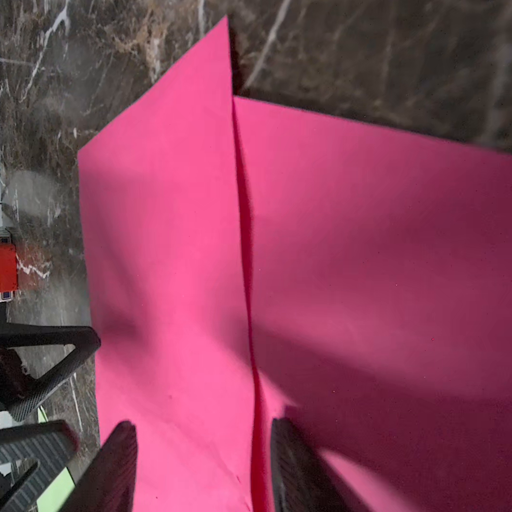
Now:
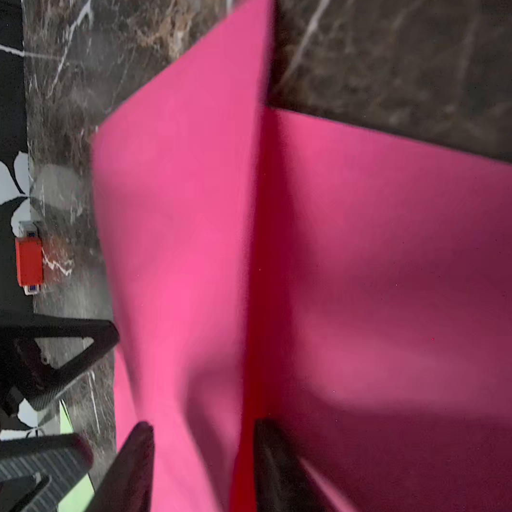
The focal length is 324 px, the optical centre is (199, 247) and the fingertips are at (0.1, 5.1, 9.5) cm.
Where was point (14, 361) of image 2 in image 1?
out of view
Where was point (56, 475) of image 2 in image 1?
[44, 460]
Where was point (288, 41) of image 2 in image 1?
[252, 48]
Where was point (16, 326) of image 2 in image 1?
out of view
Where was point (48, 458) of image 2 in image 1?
[37, 443]
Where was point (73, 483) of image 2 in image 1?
[59, 468]
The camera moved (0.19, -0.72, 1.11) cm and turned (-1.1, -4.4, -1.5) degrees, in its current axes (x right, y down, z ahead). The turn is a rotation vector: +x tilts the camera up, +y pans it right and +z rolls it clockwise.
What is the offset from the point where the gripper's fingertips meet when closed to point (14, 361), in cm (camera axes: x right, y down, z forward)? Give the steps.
Same point in image 1: out of view, so can't triangulate
Depth by eye ≈ 18.7 cm
Right of the camera ≈ -10.7 cm
Down from the camera ≈ 6.1 cm
Offset = (right, down, depth) - fingertips = (-10.7, 6.1, 18.7) - (0.1, 5.1, 9.5) = (-10.8, 1.0, 9.2) cm
Would closing now pinch that exact spot? no
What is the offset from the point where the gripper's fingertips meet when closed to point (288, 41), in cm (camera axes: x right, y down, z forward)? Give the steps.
Same point in image 1: (252, 48)
Lens distortion: small
With the camera's turn undone = (252, 48) rotated by (1.1, 4.4, 1.5) degrees = (284, 38)
Shift in x = 284 - 288 = -4 px, too small to triangulate
Depth by eye ≈ 8.1 cm
Right of the camera ≈ 2.2 cm
Down from the camera ≈ -4.8 cm
Offset = (right, down, depth) - fingertips = (2.2, -4.8, 8.1) - (0.1, 5.1, 9.5) = (2.1, -9.9, -1.4) cm
Would closing now pinch that exact spot? no
